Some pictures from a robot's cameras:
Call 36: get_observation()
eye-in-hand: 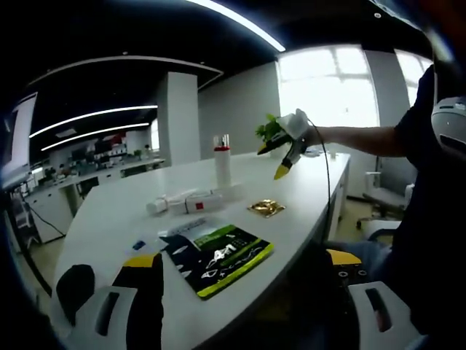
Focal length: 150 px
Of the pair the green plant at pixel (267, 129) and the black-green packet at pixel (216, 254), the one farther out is the green plant.
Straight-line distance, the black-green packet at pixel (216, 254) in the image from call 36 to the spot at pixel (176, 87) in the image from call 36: 330.8 centimetres.
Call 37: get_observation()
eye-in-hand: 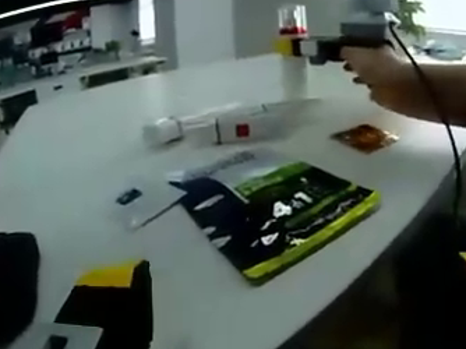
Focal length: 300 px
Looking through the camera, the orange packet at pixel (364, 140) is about 30.4 centimetres away.
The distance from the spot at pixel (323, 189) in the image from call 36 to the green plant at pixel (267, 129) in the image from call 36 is 86.3 centimetres.
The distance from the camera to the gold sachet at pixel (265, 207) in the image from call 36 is 32.4 centimetres.
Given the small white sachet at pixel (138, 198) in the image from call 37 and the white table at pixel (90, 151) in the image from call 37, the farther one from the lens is the white table.
